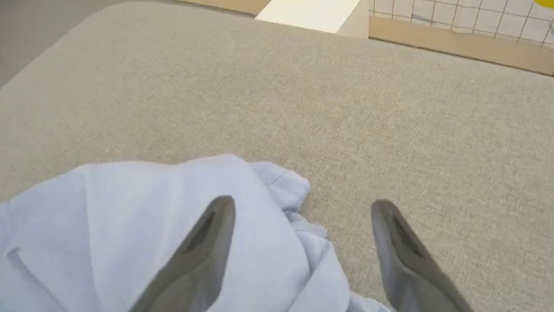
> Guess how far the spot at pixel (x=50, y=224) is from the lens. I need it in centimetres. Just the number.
26.1
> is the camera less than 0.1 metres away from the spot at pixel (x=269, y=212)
No
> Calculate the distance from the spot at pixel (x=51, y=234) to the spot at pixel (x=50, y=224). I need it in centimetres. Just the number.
0.9
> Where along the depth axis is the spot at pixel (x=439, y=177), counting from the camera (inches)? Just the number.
10.7
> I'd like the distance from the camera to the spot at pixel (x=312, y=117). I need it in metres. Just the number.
0.338
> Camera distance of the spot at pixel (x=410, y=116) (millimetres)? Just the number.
318
